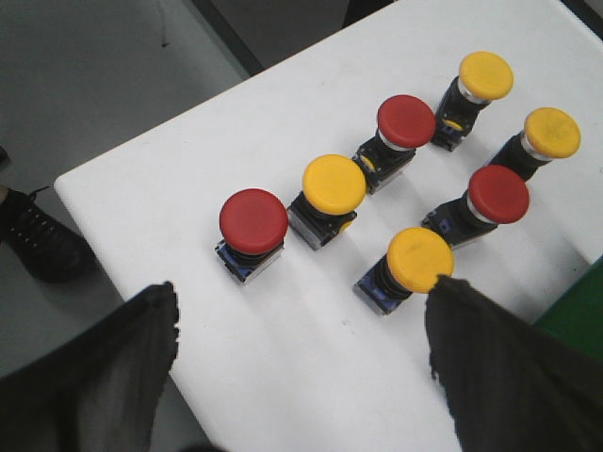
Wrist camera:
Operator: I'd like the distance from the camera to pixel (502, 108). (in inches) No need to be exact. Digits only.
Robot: 16
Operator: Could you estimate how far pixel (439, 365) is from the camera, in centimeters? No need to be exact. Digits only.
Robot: 11
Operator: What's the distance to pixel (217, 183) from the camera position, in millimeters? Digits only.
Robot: 340
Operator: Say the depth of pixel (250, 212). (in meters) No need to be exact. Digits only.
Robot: 0.26
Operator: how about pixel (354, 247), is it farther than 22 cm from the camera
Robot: yes
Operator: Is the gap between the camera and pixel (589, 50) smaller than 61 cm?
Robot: yes
